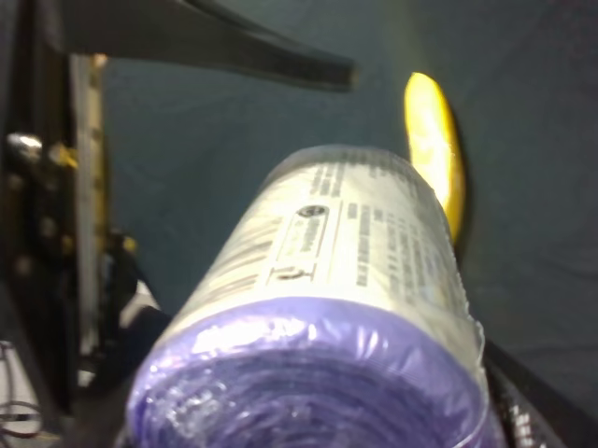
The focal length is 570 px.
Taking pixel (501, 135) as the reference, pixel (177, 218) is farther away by 0.127m.
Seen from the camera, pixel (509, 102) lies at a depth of 0.394m.
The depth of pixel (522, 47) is 0.397m.
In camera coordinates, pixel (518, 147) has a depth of 0.385m.
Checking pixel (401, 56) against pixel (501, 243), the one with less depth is pixel (501, 243).
